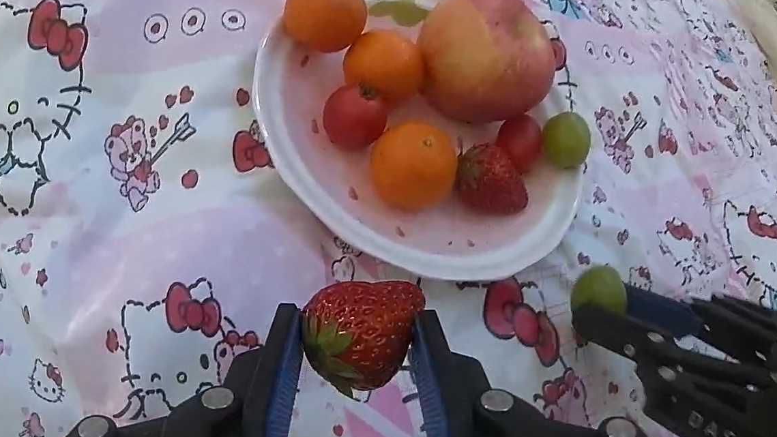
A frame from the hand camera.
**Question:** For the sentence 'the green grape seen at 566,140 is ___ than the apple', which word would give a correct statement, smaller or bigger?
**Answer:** smaller

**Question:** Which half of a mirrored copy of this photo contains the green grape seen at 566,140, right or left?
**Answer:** left

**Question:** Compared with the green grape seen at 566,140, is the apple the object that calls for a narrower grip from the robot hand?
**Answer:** no

